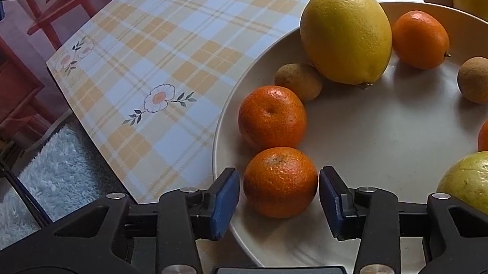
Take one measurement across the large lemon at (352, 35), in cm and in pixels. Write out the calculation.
True size ≈ 5.6 cm
Edge pixels: (301, 35), (391, 35)
Size in pixels = 391 − 301 = 90 px
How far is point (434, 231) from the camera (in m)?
0.072
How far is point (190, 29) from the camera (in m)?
0.330
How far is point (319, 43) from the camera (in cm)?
19.5
